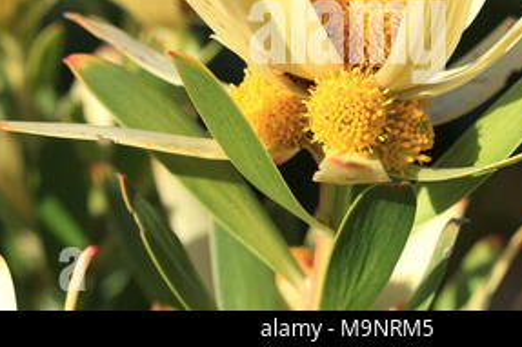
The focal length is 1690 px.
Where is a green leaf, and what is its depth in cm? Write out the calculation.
Position in the image: (191, 171)
Edge pixels: (88, 55), (301, 280)
Size in the image = sqrt((301 - 88)^2 + (280 - 55)^2) = 310 px
Actual size: about 5.4 cm
Distance = focal length * actual size / size in the image = 1690 * 5.4 / 310 = 29.4 cm
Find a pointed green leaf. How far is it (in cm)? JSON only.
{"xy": [120, 137], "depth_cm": 26.9}
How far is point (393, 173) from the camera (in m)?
0.285
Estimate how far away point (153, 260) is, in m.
0.297
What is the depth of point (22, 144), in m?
0.381
